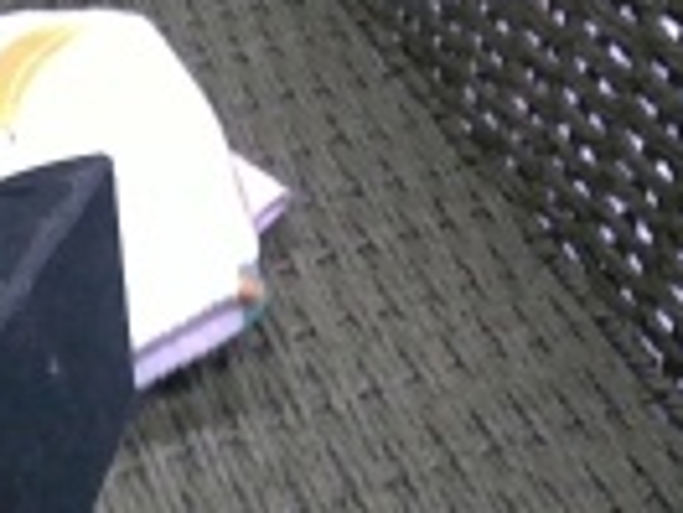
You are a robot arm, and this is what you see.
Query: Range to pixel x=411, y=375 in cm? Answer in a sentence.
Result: I'd say 29.0 centimeters.
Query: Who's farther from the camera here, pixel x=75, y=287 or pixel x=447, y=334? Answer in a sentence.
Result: It would be pixel x=447, y=334.
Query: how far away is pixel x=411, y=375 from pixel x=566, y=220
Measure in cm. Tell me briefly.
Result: Straight line: 6.5 centimeters.
